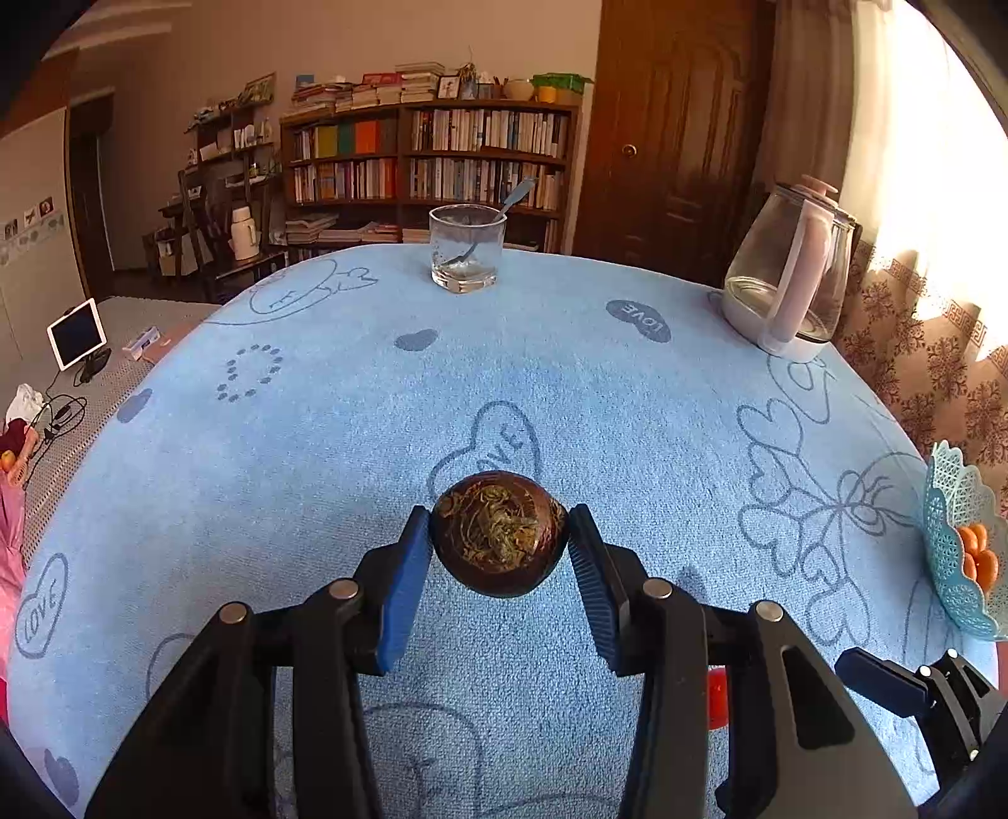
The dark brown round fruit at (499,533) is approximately 4.1cm in width.
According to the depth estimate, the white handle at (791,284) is 26.4cm from the camera.
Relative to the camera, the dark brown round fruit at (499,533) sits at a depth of 10.6cm.
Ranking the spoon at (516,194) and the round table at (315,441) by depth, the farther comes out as the spoon.
